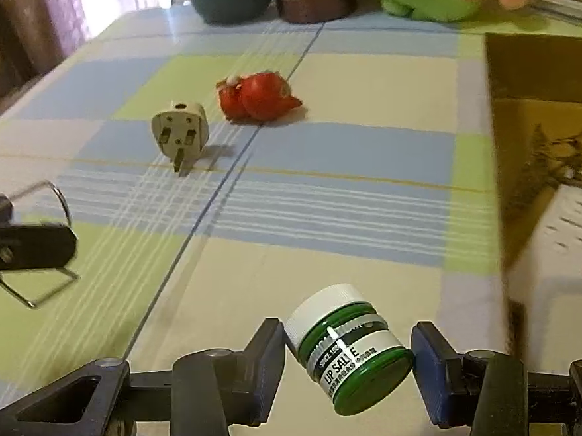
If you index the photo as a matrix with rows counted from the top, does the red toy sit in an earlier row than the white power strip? Yes
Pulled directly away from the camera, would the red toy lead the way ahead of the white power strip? Yes
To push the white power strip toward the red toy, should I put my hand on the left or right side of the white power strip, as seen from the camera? Right
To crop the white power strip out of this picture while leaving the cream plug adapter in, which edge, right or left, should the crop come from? Right
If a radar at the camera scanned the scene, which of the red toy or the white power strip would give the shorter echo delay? The white power strip
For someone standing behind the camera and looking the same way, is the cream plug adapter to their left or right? Left
